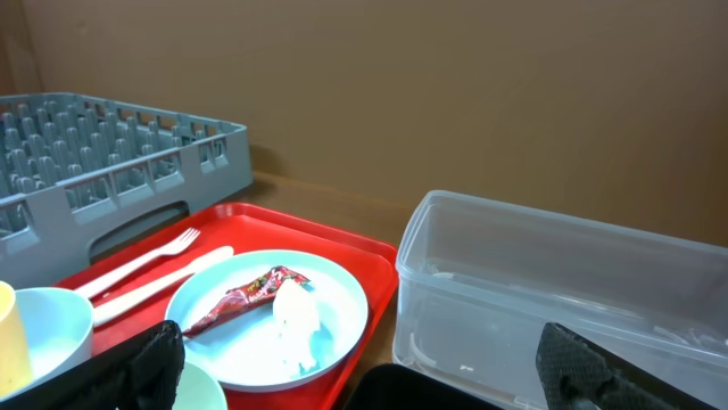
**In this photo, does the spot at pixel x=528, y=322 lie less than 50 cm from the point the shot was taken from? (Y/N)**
Y

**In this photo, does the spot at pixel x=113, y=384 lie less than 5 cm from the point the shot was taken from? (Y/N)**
N

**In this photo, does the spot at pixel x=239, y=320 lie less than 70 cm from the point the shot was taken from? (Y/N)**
Y

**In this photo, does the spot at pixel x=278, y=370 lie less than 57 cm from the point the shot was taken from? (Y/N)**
Y

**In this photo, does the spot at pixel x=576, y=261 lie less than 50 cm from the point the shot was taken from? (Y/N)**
Y

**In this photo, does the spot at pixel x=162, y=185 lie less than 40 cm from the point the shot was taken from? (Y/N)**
N

